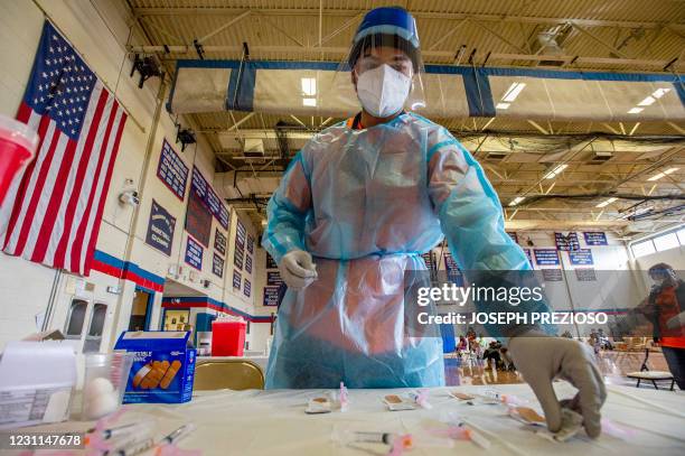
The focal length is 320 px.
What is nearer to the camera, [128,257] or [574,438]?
[574,438]

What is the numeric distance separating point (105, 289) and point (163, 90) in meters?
3.09

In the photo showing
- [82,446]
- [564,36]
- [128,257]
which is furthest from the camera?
[564,36]

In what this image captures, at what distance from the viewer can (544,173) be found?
26.4 feet

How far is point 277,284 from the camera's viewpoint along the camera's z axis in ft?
36.4

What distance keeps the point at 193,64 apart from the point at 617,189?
1161 centimetres

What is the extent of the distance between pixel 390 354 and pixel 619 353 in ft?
35.9

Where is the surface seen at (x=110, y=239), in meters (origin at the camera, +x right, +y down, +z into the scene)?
(-2.78, 0.13, 3.79)

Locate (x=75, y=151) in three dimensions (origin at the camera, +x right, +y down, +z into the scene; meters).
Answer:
(-2.59, -0.74, 3.08)

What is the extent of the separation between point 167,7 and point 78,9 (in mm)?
1194

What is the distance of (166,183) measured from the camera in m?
4.98

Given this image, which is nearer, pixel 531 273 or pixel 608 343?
pixel 531 273

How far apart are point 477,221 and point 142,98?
202 inches

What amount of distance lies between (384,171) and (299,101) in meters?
2.97

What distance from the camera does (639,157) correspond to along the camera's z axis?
7.61 meters

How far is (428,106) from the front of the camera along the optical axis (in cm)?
357

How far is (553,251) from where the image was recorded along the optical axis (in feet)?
38.8

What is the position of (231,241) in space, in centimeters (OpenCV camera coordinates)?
(-290, 35, 824)

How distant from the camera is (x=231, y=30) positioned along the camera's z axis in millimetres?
4531

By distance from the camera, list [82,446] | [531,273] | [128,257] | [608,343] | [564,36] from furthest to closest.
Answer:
[608,343] → [564,36] → [128,257] → [531,273] → [82,446]

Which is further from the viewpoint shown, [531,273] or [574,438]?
[531,273]

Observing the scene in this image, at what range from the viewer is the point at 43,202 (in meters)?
2.72

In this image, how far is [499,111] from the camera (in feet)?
12.4
